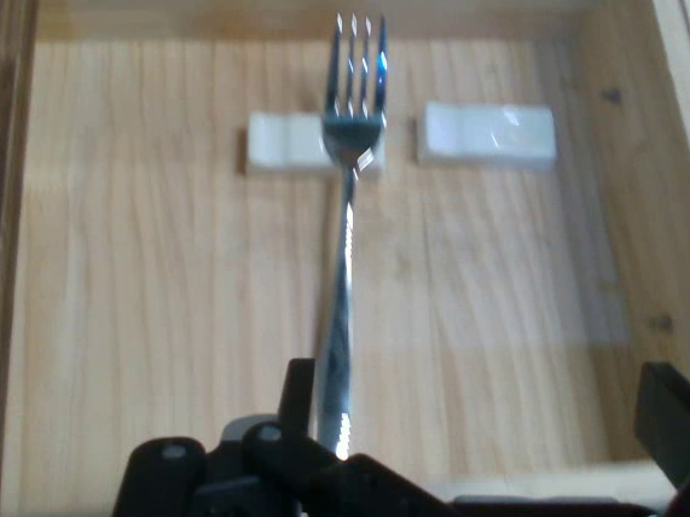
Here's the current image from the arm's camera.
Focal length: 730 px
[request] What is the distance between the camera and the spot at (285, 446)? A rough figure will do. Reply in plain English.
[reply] The camera is 0.13 metres from the spot at (285, 446).
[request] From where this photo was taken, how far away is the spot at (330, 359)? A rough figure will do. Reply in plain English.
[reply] It's about 0.37 metres away.
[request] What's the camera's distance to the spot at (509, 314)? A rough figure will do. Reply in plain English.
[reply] It's roughly 0.38 metres from the lens.
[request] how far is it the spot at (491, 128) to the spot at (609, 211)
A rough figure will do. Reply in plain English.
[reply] About 0.08 metres apart.
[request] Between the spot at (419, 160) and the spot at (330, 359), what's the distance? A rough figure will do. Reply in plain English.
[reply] Looks like 0.12 metres.
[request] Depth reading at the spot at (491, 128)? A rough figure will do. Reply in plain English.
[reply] Depth: 0.40 metres.
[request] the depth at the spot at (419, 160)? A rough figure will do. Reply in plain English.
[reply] Its depth is about 0.40 metres.
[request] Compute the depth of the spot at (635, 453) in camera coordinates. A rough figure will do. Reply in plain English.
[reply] That's 0.37 metres.
